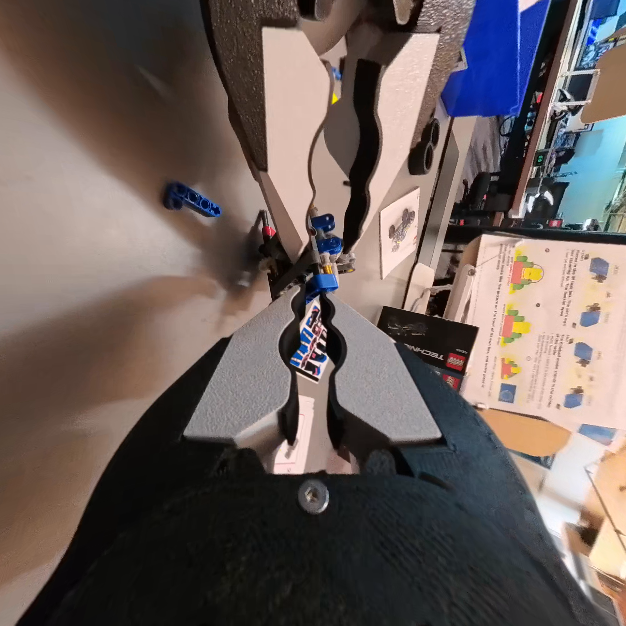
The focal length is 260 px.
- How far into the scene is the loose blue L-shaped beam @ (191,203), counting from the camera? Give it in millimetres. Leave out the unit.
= 155
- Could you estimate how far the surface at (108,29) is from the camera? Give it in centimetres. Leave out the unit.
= 11.8
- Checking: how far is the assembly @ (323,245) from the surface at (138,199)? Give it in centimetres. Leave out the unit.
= 10.3
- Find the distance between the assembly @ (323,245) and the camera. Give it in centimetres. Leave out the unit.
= 15.3
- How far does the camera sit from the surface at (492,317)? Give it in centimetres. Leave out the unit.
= 43.1
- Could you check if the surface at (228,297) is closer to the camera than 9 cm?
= No.
